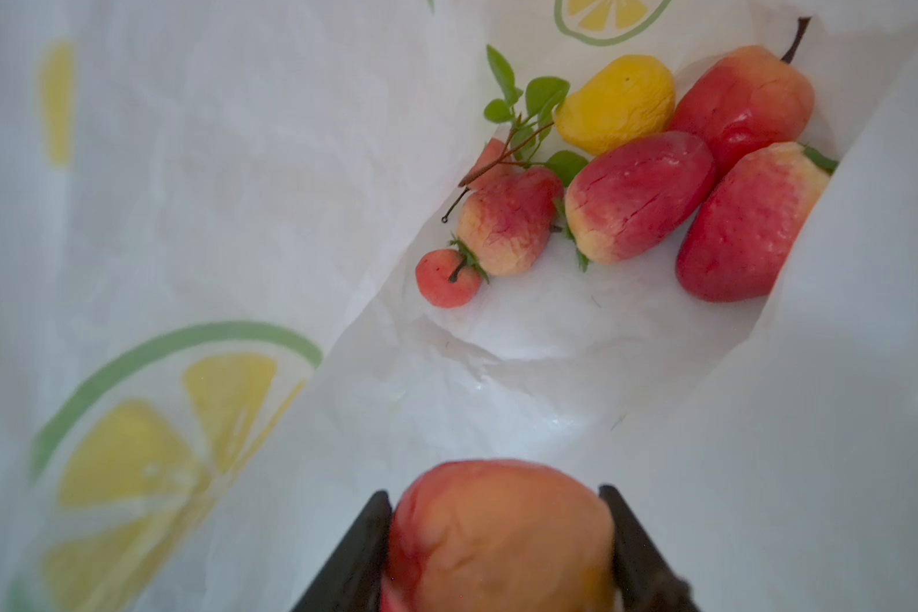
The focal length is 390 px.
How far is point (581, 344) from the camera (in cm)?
22.6
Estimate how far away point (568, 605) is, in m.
0.065
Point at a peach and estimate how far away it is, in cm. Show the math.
Pixel: (497, 552)
Endpoints: (391, 552), (612, 552)
Size in pixels = 612 - 391 = 221 px
Real size: about 4.0 cm
Distance = focal length * real size / size in pixels = 390 * 4.0 / 221 = 7.1 cm
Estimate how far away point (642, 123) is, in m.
0.211
